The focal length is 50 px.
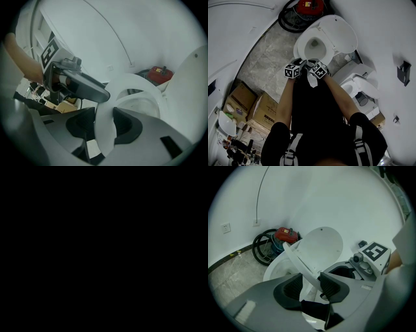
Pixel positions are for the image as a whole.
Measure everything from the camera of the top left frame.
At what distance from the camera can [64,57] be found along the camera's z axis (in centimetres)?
8.0

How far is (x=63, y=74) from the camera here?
0.237 ft

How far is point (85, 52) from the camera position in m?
0.69

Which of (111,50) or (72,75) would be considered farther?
(111,50)

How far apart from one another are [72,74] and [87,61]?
2.853 feet

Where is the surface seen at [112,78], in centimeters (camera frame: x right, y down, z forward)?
(16.5, -10.9, 96.0)

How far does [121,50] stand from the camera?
545mm

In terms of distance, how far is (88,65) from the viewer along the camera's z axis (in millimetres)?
892

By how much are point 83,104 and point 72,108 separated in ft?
0.94

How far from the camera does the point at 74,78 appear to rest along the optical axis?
0.234ft

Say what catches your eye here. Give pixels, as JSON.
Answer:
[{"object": "lid", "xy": [191, 87]}]

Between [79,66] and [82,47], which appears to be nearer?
[79,66]

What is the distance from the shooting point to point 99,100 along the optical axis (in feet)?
0.29

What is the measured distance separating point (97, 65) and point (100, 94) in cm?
82.9

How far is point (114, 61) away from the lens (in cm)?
69.4

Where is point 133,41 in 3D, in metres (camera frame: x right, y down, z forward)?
(0.341, -0.487, 0.422)

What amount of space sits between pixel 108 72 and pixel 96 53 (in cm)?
38.5

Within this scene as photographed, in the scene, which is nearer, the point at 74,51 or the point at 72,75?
the point at 72,75
